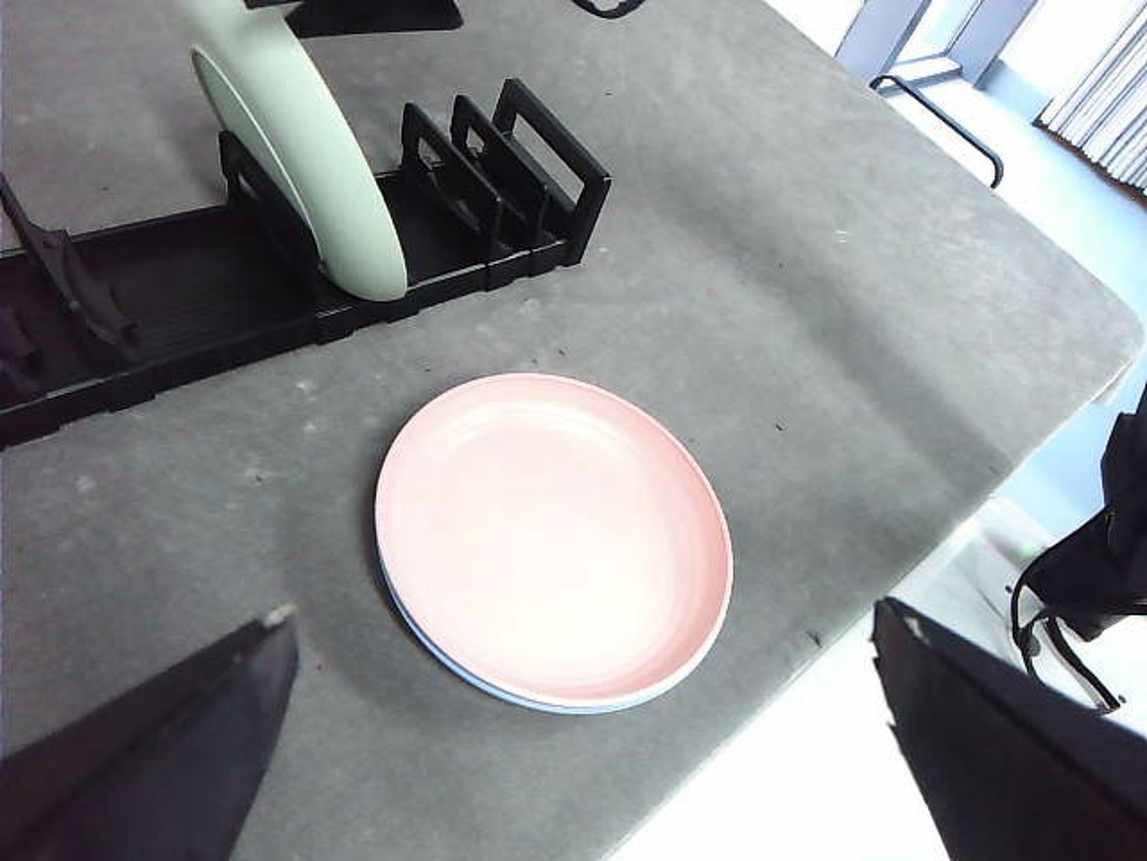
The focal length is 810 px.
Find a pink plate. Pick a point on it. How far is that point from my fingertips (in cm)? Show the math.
Where the fingertips would meet: at (593, 626), depth: about 12.3 cm
Pink plate: at (556, 547), depth: about 45.9 cm
Forward = object depth - fingertip depth = 45.9 - 12.3 = 33.6 cm
Right of the fingertips: about -1.8 cm
Down from the fingertips: about 3.7 cm
Straight-line distance = sqrt(forward^2 + right^2 + down^2) = sqrt(33.6^2 + (-1.8)^2 + 3.7^2) = 33.9 cm
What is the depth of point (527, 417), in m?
0.498
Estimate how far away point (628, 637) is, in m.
0.437
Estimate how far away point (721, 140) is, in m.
0.805
